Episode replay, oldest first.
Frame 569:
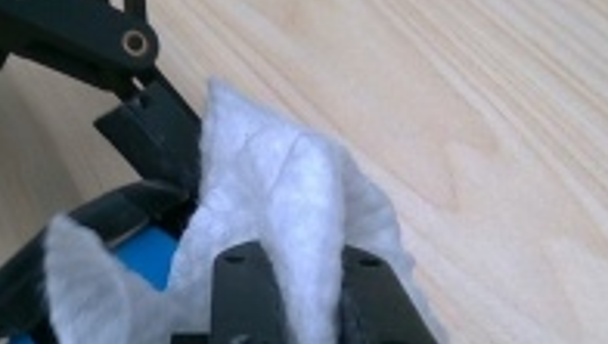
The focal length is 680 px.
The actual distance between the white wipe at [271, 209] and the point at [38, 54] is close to 6.8 cm.
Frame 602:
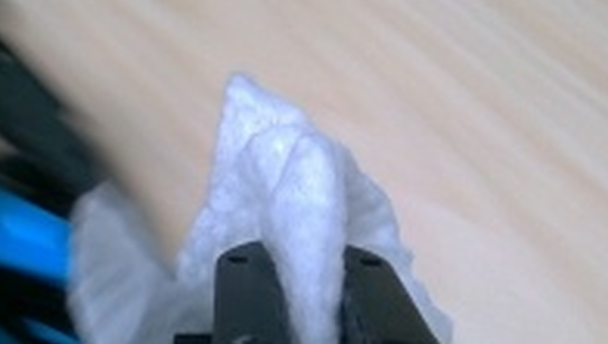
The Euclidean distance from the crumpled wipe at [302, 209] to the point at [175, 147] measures 9.8 cm.
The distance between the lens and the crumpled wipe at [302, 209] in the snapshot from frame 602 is 8.6 cm.
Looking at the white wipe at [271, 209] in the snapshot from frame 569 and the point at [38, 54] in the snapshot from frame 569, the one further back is the point at [38, 54] in the snapshot from frame 569.
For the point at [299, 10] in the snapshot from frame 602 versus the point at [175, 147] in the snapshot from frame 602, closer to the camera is the point at [175, 147] in the snapshot from frame 602.
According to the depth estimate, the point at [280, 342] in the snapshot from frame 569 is 7.0 cm from the camera.
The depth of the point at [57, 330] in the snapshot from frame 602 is 10.2 cm.
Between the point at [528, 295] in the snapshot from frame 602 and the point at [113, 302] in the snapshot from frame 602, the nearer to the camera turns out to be the point at [113, 302] in the snapshot from frame 602.
